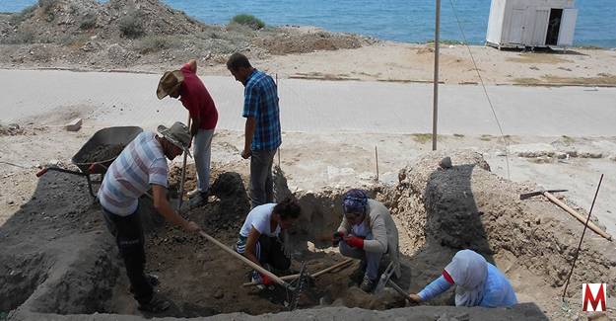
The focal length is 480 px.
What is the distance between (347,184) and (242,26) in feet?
63.6

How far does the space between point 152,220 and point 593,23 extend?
176 feet

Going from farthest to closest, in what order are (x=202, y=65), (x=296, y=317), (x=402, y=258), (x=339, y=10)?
(x=339, y=10) → (x=202, y=65) → (x=402, y=258) → (x=296, y=317)

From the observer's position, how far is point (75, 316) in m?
3.54

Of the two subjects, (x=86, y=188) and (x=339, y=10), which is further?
(x=339, y=10)

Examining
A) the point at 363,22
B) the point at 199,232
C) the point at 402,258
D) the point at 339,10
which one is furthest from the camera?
the point at 339,10

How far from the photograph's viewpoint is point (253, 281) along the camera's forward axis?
15.6ft

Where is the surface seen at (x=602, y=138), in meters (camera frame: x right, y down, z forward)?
(6.26, -0.46, 10.27)

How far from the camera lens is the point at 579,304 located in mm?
4027

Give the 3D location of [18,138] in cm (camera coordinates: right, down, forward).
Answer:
(-531, -40, 884)

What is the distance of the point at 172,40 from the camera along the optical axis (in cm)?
1778

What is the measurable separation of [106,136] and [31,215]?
4.30 ft

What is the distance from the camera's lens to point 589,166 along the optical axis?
344 inches

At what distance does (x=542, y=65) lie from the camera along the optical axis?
57.8ft

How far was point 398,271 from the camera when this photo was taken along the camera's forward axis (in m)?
4.92

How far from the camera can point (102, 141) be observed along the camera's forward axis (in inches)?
248

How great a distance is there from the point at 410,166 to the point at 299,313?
12.6 feet

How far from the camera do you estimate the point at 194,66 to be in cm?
611

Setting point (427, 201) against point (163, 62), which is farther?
point (163, 62)

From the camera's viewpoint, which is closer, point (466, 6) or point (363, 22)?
point (363, 22)

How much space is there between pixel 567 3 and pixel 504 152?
14.1m

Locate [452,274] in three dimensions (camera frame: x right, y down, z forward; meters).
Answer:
(1.12, 0.87, 3.72)

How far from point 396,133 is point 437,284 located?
6478 millimetres
